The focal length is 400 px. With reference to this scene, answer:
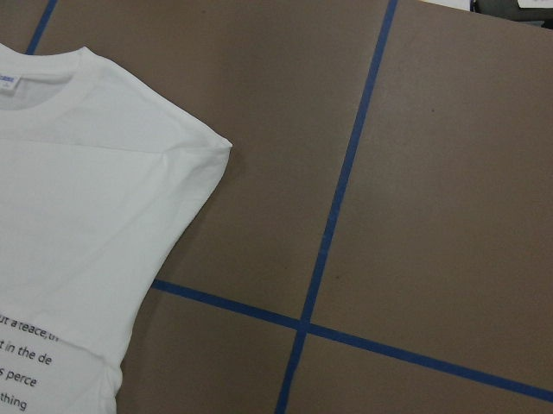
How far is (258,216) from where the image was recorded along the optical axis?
0.428 m

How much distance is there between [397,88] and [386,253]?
7.43 inches

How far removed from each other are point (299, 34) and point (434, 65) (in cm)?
16.1

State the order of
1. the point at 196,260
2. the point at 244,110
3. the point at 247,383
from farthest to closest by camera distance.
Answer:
the point at 244,110 → the point at 196,260 → the point at 247,383

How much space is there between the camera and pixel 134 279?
411 millimetres

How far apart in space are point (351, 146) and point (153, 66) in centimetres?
24.8

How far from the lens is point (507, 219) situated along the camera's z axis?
0.420 meters

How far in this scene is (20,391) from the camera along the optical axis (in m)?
0.392

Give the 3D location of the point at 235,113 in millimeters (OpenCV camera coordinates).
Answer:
(-48, -105, 454)

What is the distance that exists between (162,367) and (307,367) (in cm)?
14.4

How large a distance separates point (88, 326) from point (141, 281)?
67 mm

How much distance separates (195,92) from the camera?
460mm

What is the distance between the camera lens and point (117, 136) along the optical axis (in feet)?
1.475

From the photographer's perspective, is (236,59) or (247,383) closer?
(247,383)

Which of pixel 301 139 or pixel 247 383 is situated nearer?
pixel 247 383

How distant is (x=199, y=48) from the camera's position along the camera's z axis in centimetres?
47.2

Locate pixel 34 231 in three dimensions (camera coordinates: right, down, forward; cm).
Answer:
(-26.0, 2.8, 42.7)

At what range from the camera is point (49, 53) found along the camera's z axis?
475 millimetres

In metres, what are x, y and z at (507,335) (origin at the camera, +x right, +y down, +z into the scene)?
(0.229, 0.129, 0.396)

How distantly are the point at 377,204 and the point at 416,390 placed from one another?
0.614 ft

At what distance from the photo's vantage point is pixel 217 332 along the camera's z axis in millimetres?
404

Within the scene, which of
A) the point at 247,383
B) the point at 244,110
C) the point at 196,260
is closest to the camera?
the point at 247,383
